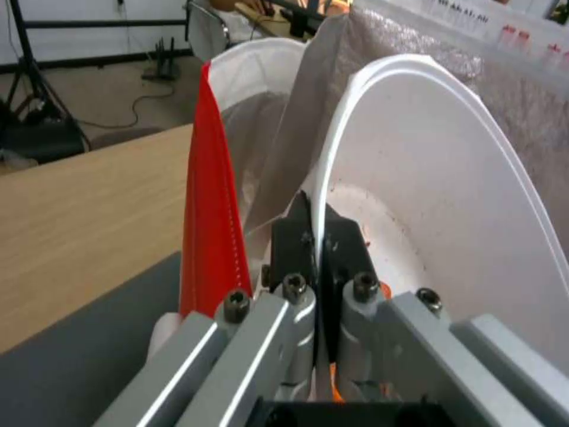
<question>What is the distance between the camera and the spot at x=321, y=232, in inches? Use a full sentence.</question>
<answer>The estimated depth of the spot at x=321, y=232 from the camera is 4.6 inches.</answer>
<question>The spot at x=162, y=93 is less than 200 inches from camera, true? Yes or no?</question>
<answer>Yes.</answer>
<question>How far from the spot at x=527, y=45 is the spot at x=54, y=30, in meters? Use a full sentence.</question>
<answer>The Euclidean distance from the spot at x=54, y=30 to the spot at x=527, y=45 measures 2.839 meters.</answer>
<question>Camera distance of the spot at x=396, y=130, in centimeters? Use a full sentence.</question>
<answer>Relative to the camera, the spot at x=396, y=130 sits at a depth of 20.6 centimeters.</answer>
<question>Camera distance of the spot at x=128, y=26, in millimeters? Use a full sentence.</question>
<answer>The spot at x=128, y=26 is at a depth of 2440 millimeters.</answer>
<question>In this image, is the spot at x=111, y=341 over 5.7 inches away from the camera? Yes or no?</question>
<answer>Yes.</answer>
